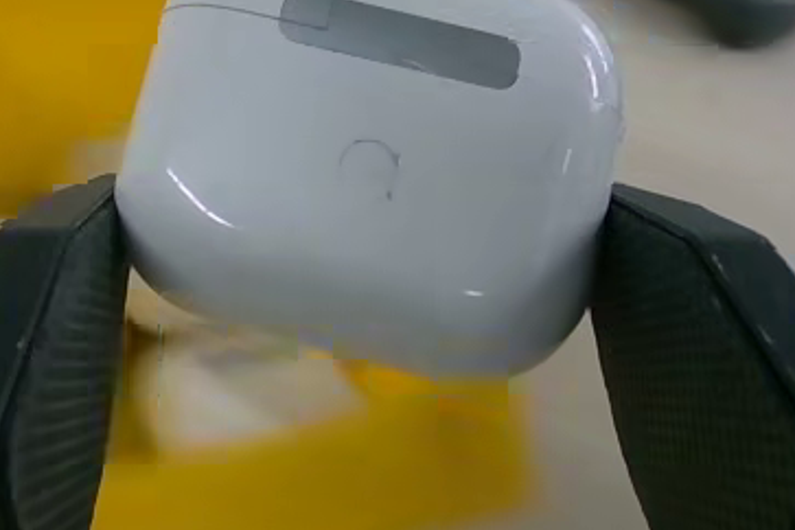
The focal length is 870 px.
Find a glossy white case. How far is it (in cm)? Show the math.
Location: (393, 204)
Opposite edges: (142, 100), (605, 206)
Size in pixels = √((605 - 142)² + (206 - 100)²) = 475 px
Actual size ≈ 5.1 cm
Depth = focal length · actual size / size in pixels = 870 · 5.1 / 475 = 9.3 cm
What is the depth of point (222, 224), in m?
0.093
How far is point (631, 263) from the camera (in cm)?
8.7
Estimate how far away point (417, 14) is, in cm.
9.3
